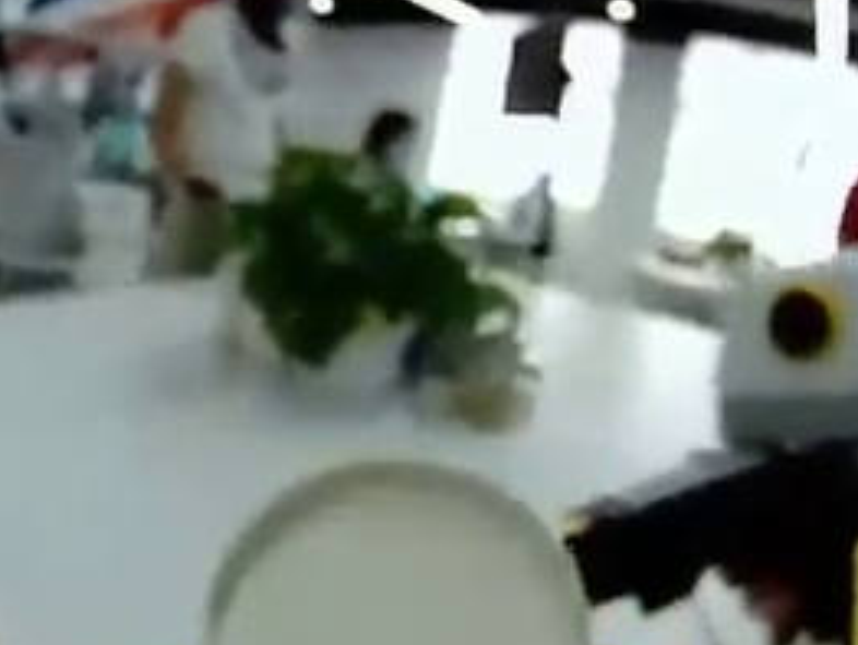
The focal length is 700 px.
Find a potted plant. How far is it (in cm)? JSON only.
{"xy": [361, 279], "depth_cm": 79.5}
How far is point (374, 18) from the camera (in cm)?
616.3
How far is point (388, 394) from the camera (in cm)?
94.5
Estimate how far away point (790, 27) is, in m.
4.228
